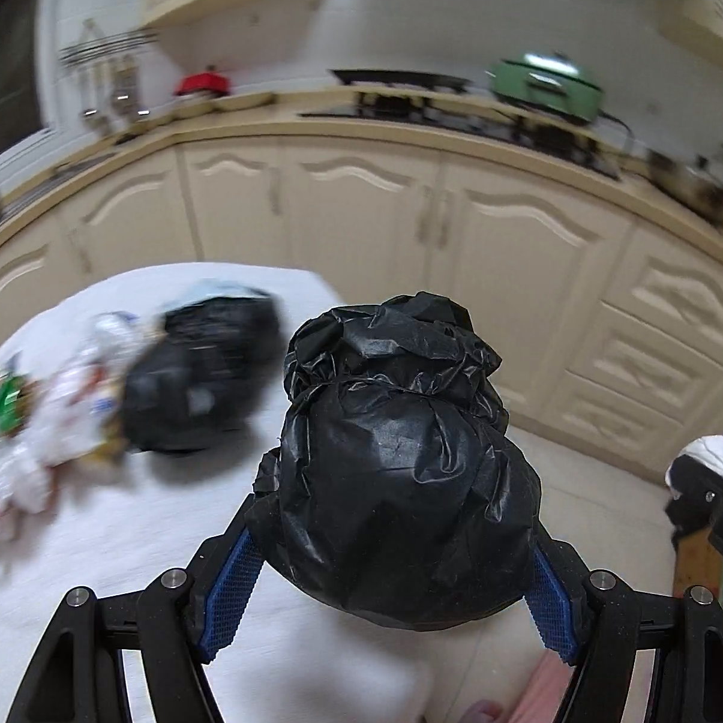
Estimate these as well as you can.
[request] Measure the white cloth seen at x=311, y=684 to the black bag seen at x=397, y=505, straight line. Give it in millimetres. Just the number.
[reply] 130
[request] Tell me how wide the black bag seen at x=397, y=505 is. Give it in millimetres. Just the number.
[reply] 69
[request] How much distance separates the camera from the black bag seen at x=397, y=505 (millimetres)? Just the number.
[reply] 79
